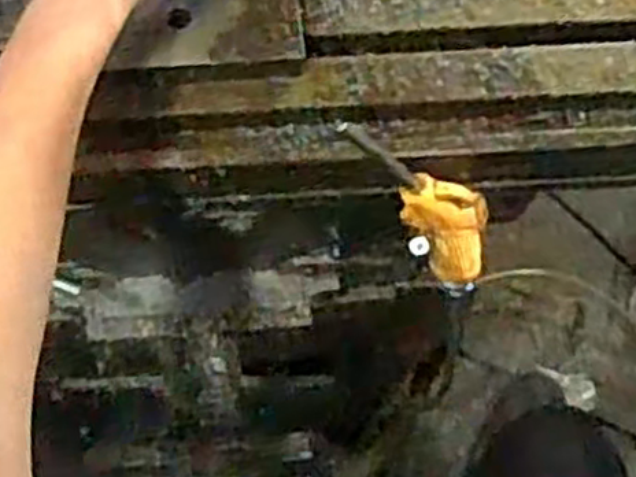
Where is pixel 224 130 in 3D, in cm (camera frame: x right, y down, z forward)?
(-5.2, -5.9, 51.9)

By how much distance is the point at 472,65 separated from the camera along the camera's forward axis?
1.763ft

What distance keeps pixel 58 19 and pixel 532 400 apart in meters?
0.868

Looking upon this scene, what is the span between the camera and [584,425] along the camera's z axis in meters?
1.148

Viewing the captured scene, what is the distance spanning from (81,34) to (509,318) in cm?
94.9

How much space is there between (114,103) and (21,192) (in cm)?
15.0

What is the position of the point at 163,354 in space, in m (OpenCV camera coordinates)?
(-0.105, 0.077, 0.649)

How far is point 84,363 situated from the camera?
0.629 meters

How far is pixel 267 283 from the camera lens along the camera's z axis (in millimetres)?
659

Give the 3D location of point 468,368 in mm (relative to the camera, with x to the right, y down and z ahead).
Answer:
(179, 157, 1231)

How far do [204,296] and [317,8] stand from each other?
212 millimetres

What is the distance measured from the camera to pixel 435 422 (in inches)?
46.95

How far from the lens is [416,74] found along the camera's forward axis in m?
0.530

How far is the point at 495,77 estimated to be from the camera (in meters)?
0.534

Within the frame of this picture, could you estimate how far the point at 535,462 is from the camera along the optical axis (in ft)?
3.773

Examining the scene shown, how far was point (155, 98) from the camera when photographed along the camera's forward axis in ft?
1.644
